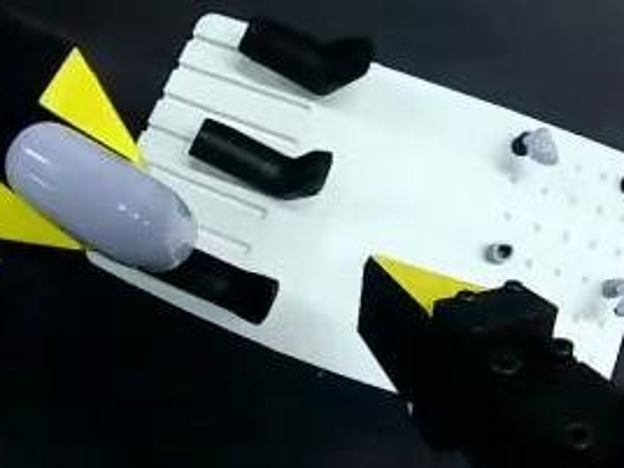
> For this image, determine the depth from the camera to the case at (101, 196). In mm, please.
102
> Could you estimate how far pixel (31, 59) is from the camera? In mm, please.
122
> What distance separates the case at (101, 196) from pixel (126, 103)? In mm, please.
174
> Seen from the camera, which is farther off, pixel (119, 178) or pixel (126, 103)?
pixel (126, 103)
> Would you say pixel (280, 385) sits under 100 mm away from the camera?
no
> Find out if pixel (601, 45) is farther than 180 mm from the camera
yes
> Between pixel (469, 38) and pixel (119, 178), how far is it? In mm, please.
236
